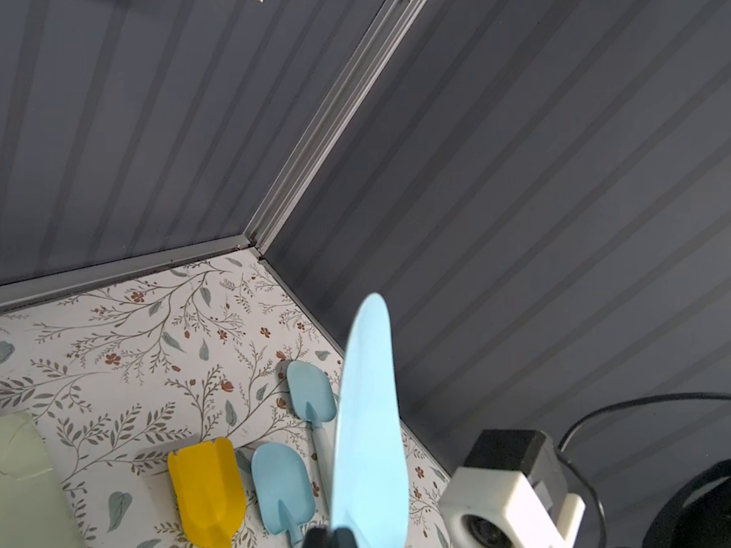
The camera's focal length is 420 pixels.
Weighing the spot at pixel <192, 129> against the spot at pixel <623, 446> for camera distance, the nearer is the spot at pixel <192, 129>.
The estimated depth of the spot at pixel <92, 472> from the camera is 332 mm.
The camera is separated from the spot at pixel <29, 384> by 345 mm.
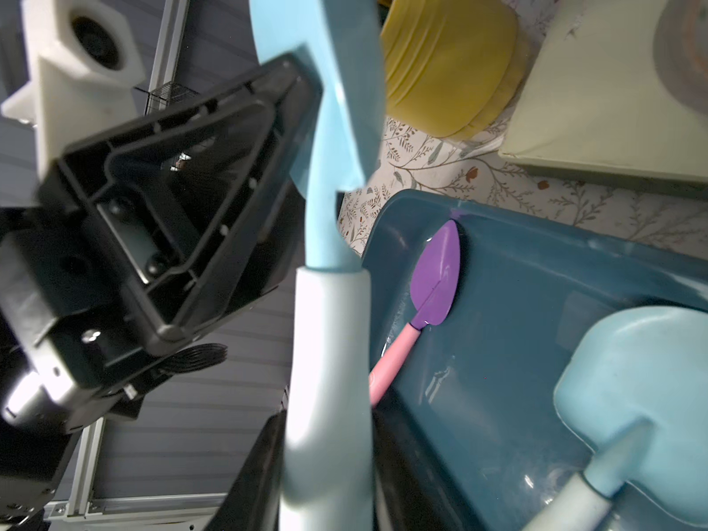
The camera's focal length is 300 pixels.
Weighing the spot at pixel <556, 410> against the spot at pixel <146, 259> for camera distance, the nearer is the spot at pixel <146, 259>.
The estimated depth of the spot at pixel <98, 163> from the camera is 87 mm.
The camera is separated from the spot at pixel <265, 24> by 75 mm.
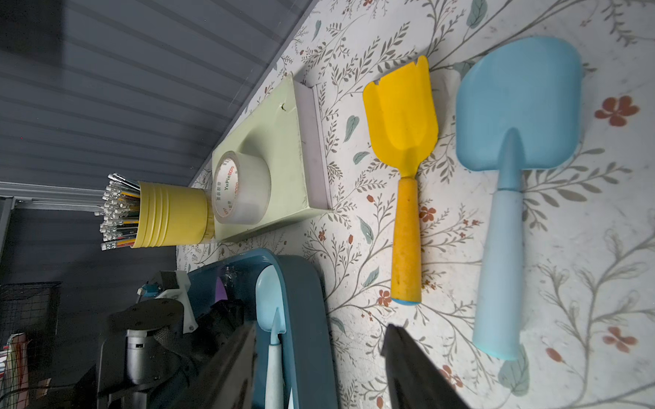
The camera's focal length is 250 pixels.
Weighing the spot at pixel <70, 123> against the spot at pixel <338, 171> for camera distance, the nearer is the spot at pixel <338, 171>.
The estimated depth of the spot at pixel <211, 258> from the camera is 572 mm.
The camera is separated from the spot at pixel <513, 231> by 171 mm.
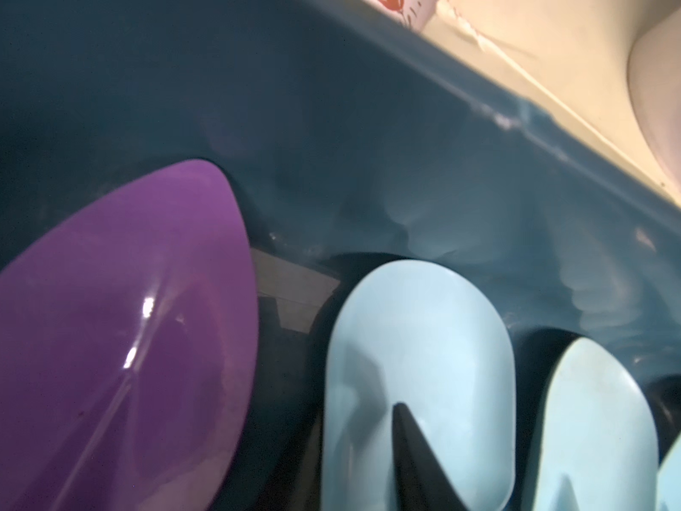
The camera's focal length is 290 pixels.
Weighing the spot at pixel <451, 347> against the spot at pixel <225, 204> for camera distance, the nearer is the spot at pixel <225, 204>.
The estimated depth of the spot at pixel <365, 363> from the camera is 103 mm.
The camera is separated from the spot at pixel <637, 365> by 133 mm.
